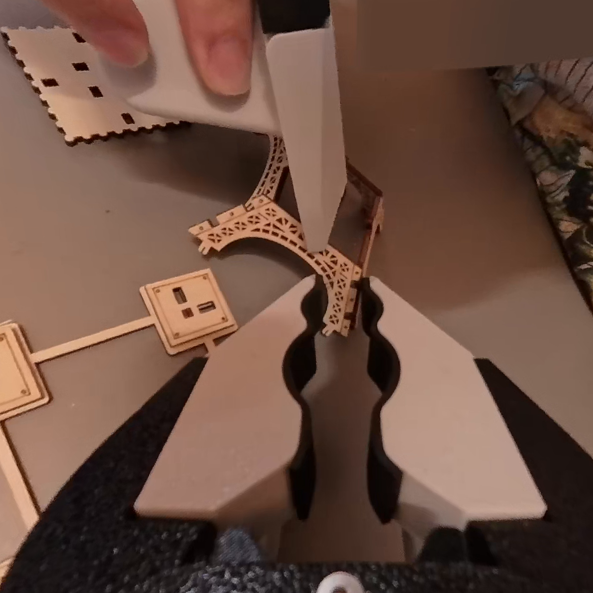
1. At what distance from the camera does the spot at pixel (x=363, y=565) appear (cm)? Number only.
5.0
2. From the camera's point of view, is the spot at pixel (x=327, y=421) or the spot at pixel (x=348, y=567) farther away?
spot at pixel (x=327, y=421)
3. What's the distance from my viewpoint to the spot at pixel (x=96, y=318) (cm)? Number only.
13.6
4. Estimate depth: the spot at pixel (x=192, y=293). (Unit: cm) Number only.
14.4
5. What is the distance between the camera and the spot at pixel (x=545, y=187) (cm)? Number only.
25.3
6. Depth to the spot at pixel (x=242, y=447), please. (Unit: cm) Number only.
7.4
